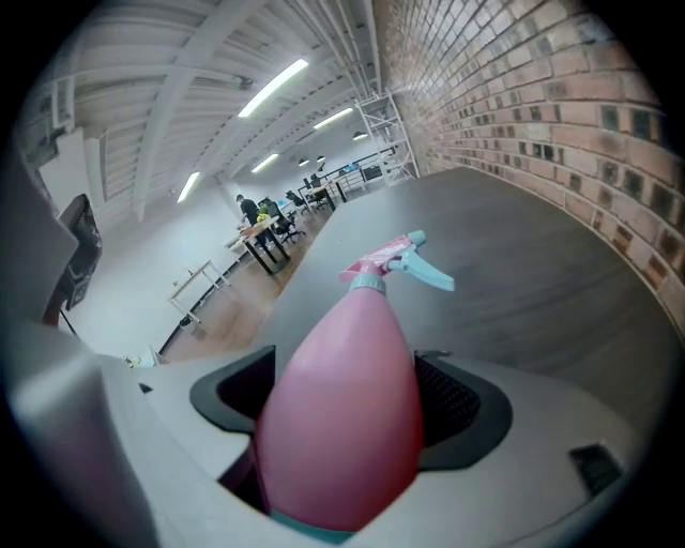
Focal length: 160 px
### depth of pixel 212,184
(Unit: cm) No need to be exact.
Roughly 398 centimetres from the viewpoint.

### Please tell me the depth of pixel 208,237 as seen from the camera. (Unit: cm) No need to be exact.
390 centimetres.

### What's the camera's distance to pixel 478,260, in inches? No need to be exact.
Somewhere near 10 inches.

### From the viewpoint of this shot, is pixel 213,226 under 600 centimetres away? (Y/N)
Y.

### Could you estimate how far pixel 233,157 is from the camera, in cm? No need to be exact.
Somewhere near 393 centimetres.

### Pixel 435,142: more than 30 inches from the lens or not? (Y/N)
Y.

